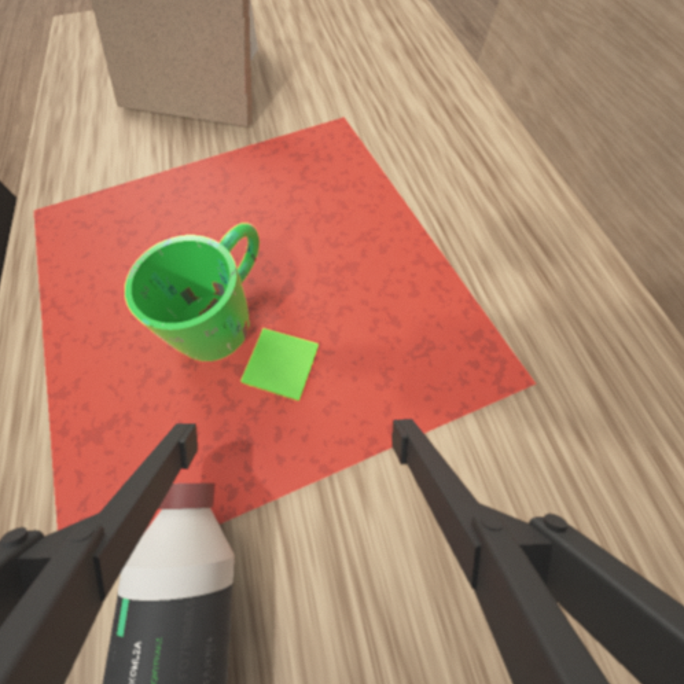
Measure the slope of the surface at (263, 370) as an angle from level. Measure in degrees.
0
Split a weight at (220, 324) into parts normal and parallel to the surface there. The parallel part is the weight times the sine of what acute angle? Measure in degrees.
88
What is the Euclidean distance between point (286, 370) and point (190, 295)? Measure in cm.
10
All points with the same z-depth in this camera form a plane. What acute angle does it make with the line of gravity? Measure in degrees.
66
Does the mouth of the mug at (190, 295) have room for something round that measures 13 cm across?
Nope
